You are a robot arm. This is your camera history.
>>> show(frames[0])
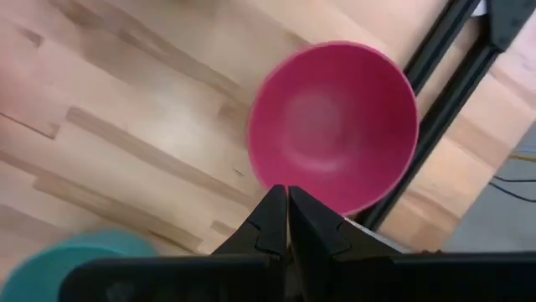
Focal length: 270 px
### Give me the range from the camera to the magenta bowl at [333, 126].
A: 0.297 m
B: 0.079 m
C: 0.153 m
A

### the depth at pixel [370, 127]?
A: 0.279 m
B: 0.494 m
A

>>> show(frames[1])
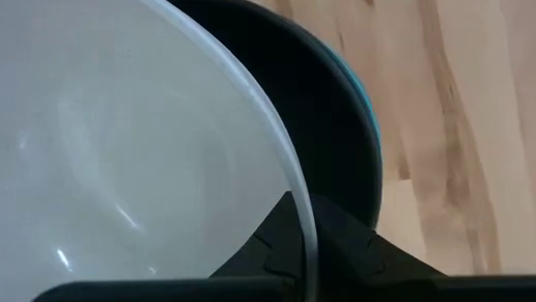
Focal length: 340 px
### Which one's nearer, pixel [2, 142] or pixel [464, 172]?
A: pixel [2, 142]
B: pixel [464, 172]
A

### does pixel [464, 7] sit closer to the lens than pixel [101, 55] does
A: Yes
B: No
B

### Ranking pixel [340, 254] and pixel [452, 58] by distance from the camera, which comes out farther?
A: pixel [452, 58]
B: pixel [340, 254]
A

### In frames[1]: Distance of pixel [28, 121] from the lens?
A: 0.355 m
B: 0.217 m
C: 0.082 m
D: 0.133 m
D

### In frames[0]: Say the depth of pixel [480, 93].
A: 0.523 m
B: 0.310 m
B

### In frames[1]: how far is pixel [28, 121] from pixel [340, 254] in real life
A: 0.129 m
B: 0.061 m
A

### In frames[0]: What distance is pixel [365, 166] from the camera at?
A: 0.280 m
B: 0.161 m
A

